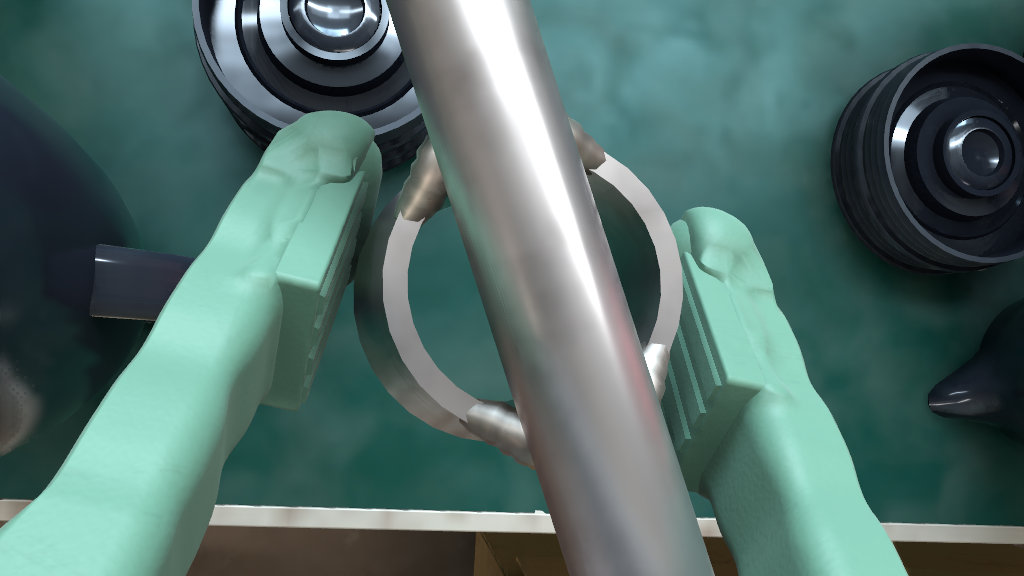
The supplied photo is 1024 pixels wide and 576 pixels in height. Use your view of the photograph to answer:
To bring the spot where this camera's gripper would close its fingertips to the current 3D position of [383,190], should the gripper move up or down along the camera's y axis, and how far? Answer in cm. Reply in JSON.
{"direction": "up", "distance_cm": 4.1}

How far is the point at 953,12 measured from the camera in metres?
0.471

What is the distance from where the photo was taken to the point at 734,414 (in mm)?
107

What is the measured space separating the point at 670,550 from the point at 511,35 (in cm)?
6.0

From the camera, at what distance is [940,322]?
0.456m

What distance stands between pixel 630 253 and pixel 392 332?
3.7 cm

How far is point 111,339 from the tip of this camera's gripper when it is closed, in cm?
18.4

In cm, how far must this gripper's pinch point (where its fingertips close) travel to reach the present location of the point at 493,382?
27.9

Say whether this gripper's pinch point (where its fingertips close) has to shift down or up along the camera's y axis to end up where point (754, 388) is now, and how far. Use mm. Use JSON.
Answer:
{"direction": "down", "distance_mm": 20}

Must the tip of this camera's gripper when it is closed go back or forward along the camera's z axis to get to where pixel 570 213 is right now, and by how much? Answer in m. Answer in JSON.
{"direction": "back", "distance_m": 0.044}

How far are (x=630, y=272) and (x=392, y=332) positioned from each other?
0.037 meters

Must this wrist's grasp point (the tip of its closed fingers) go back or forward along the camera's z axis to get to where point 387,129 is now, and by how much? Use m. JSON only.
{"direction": "forward", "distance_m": 0.206}

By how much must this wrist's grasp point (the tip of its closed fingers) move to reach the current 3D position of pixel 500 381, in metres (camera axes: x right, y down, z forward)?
(-0.006, 0.054, 0.275)

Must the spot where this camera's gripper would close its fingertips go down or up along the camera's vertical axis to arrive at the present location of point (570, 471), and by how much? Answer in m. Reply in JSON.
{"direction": "down", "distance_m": 0.028}

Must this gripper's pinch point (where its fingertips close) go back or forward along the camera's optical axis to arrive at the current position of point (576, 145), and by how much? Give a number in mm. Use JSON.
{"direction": "back", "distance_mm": 38}

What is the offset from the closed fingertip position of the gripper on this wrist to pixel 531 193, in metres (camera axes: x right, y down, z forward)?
(0.002, -0.003, -0.045)

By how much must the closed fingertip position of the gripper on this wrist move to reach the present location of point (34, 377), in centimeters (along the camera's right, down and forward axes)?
(-12.3, 3.0, 7.5)

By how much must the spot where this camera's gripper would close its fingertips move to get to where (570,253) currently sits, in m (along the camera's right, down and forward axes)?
(0.007, 0.003, -0.045)

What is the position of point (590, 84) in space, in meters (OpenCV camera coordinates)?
(0.041, -0.107, 0.429)

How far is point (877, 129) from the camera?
41.4 cm
